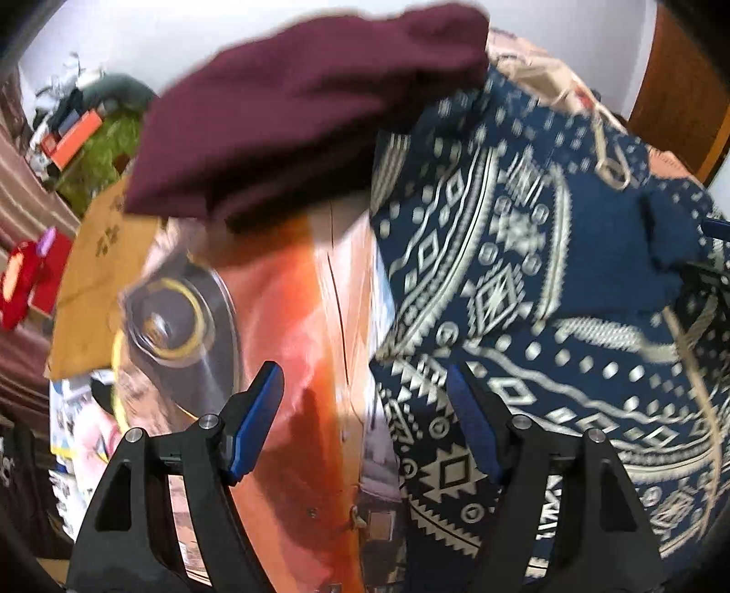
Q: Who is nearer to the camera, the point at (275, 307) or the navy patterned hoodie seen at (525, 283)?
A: The navy patterned hoodie seen at (525, 283)
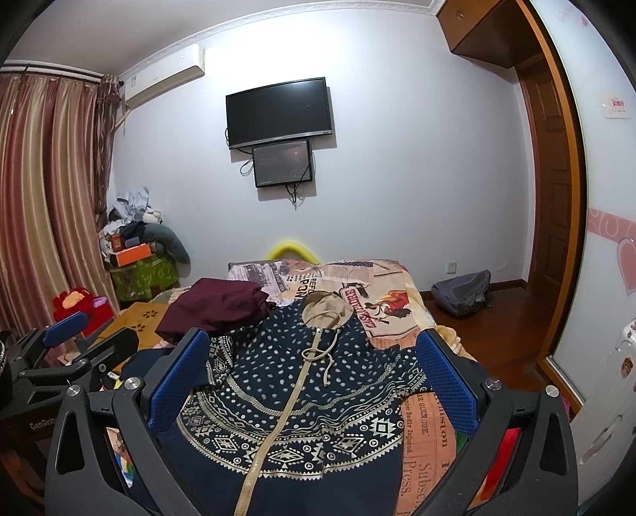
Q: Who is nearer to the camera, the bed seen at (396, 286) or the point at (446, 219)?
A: The bed seen at (396, 286)
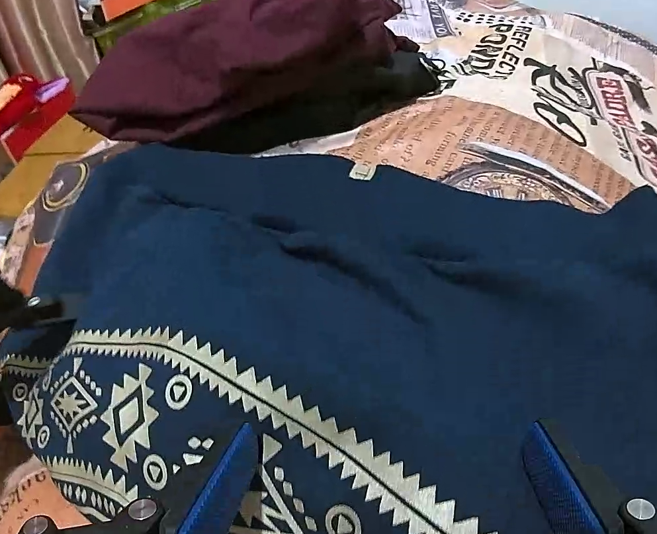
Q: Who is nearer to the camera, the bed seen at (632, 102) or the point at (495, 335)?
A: The point at (495, 335)
